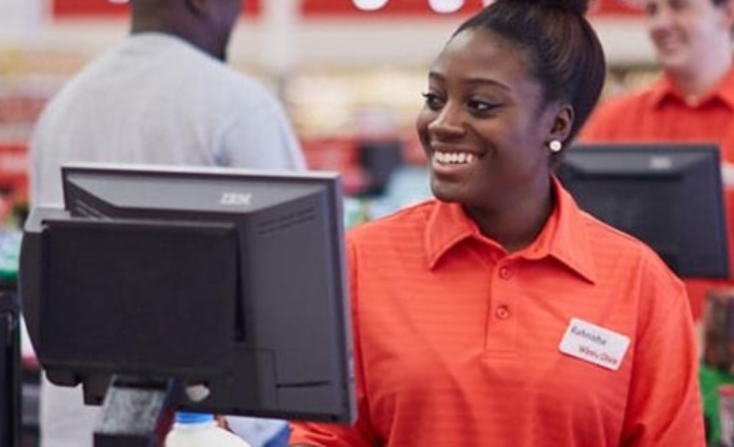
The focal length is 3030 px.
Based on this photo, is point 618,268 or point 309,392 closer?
point 309,392

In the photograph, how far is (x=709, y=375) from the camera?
730cm

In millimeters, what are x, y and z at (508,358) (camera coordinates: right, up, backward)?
(210, -200, -4498)

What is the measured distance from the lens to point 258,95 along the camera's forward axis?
6859mm

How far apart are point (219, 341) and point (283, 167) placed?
10.5ft

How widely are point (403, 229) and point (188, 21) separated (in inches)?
96.1

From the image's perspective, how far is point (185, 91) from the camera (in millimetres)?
6842

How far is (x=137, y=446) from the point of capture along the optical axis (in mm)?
3535

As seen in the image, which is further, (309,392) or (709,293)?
(709,293)

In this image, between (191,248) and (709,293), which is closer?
(191,248)

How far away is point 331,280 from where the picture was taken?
379 centimetres

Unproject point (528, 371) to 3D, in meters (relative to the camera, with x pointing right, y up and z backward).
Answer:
(0.24, -0.22, -4.49)

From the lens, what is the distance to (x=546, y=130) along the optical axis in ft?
15.4

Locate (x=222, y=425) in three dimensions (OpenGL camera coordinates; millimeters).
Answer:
(-208, -291, -4371)

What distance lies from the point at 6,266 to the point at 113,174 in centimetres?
379

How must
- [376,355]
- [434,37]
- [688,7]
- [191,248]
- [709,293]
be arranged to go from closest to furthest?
[191,248] → [376,355] → [709,293] → [688,7] → [434,37]

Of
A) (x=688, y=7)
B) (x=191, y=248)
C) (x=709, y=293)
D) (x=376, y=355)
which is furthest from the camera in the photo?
(x=688, y=7)

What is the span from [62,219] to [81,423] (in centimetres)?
322

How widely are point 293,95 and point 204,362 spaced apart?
21.8 meters

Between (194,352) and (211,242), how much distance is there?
13 centimetres

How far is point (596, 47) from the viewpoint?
4.82 meters

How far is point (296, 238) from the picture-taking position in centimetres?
379

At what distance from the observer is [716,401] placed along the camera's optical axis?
23.7ft
